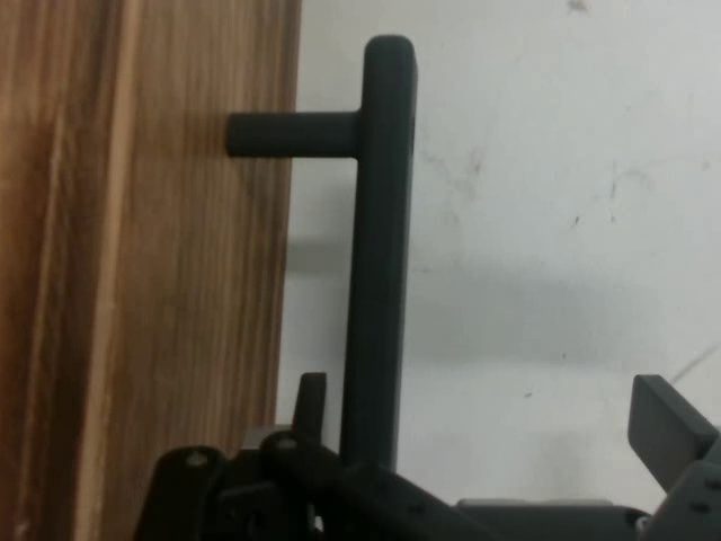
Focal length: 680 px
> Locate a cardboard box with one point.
No cardboard box in view
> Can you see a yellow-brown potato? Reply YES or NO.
NO
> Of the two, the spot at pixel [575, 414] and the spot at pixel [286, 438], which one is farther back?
The spot at pixel [575, 414]
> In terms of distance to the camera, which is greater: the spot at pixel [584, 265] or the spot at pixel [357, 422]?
The spot at pixel [584, 265]
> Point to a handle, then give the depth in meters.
[376, 248], 0.20 m
